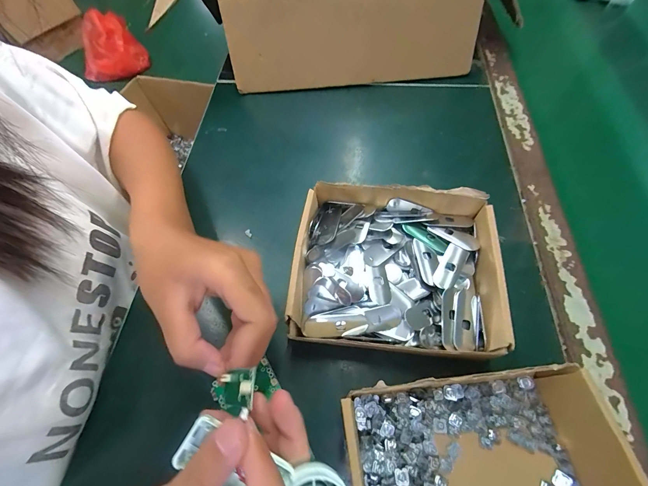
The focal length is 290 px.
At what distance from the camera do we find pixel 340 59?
53.3 centimetres

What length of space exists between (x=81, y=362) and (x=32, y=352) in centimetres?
3.6

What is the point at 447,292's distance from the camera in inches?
9.66

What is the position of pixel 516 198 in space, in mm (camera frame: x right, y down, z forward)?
(215, -49, 327)

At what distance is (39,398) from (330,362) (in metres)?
0.205

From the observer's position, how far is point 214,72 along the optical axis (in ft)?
5.768

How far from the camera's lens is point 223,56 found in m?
1.720

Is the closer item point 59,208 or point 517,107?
point 59,208

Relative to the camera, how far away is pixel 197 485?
0.423 ft

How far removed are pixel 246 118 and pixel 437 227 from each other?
0.297m

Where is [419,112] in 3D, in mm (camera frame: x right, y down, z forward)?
(133, -181, 405)

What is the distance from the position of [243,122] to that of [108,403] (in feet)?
1.163

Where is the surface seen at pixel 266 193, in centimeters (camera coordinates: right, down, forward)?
(-6.7, -5.7, 33.8)

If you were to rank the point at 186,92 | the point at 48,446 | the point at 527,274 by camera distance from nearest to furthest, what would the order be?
1. the point at 48,446
2. the point at 527,274
3. the point at 186,92

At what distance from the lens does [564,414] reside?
0.216 metres

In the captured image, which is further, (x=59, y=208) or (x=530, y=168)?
(x=530, y=168)

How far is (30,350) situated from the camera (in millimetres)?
189

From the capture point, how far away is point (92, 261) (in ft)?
0.801

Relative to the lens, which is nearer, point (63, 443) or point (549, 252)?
point (63, 443)

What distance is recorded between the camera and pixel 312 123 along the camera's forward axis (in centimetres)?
38.8

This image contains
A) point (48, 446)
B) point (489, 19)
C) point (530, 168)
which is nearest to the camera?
point (48, 446)

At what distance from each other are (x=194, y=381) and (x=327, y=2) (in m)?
0.558
